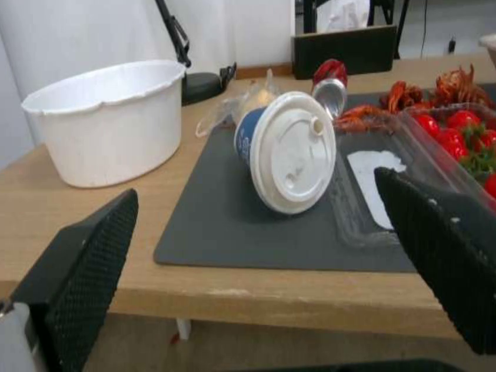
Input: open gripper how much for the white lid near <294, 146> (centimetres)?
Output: 8.5
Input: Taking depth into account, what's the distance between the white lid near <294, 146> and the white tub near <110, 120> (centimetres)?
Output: 22.5
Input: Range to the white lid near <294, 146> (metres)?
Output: 0.267
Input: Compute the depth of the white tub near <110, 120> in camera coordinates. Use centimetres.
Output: 35.2
